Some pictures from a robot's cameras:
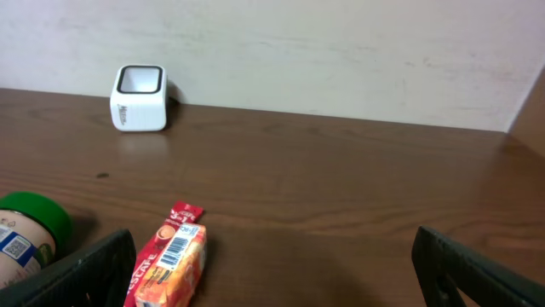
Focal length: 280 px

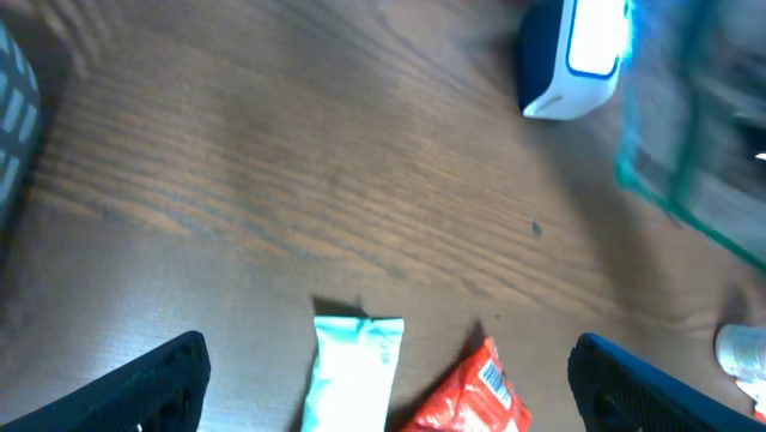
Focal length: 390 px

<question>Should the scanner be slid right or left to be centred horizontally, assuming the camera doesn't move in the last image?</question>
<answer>left</answer>
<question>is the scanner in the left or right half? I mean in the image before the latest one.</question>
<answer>left</answer>
